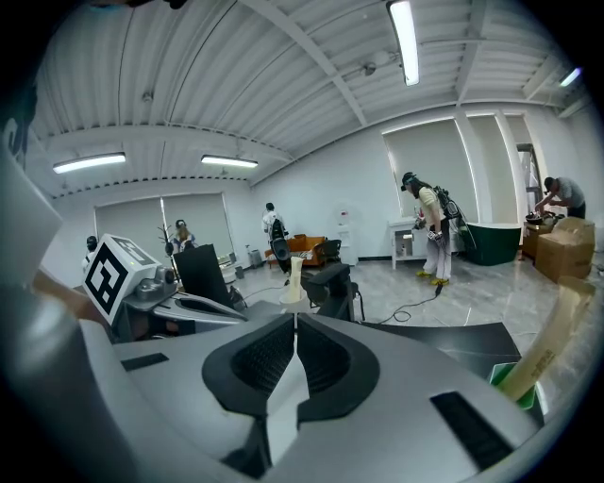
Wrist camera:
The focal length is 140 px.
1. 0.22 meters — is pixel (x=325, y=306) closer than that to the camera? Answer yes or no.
no
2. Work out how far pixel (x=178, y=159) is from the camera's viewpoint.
Approximately 2.16 meters.
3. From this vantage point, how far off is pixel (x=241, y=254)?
About 4.22 meters from the camera.
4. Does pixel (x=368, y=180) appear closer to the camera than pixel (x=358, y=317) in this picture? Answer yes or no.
no
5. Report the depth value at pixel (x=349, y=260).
About 2.83 meters from the camera.
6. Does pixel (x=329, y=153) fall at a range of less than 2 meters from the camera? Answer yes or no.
no
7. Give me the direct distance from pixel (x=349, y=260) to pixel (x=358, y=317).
~1.60 meters
